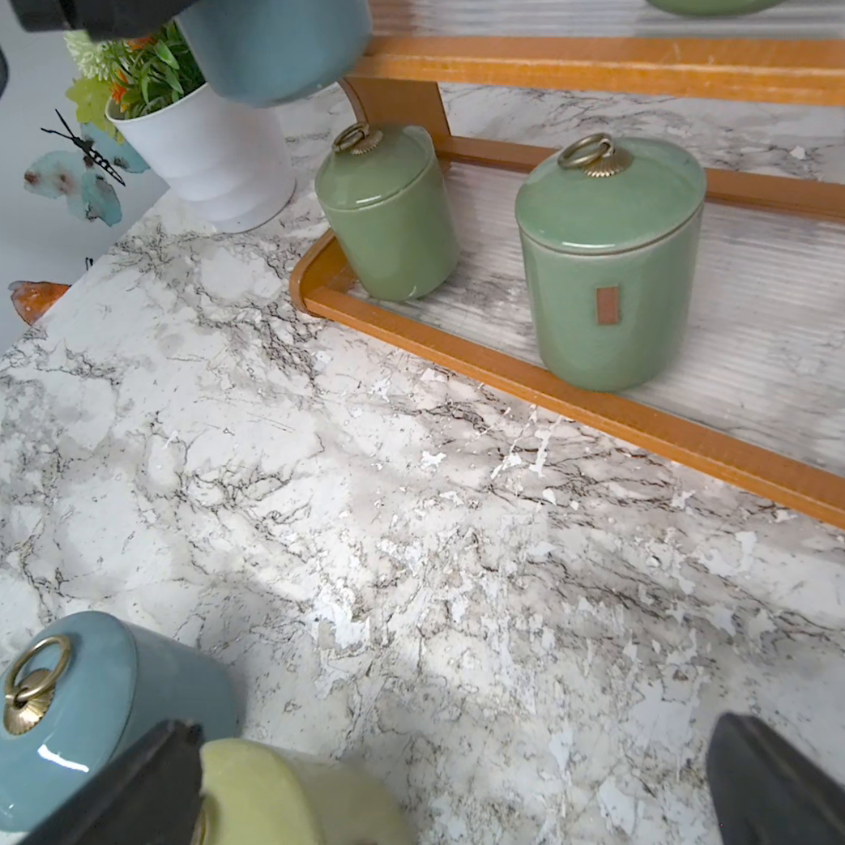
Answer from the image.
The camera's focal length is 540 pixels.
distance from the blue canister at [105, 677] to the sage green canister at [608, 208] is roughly 263 millimeters
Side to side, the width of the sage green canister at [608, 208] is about 75 millimeters.
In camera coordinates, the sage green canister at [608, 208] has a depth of 220 millimeters.
